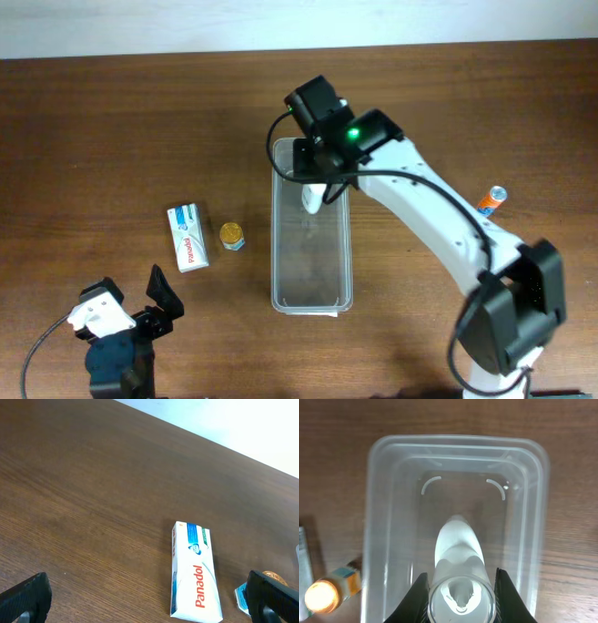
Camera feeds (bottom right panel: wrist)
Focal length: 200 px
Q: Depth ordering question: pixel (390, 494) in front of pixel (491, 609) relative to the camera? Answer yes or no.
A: no
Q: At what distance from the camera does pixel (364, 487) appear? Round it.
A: 27cm
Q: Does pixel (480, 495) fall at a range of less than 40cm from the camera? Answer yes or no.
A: yes
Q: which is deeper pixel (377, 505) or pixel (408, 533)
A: pixel (408, 533)
